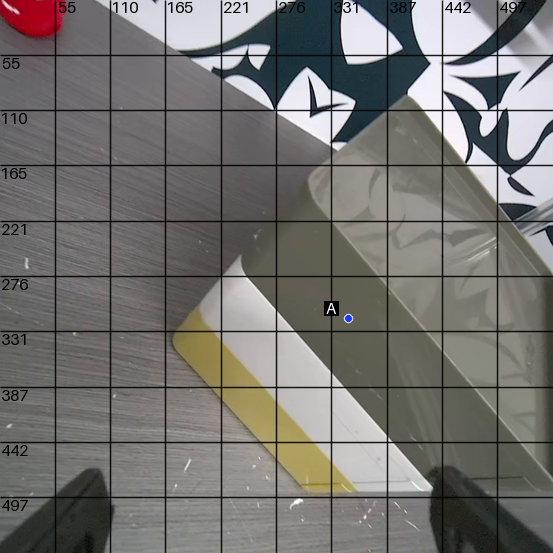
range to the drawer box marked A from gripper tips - 10.8 cm
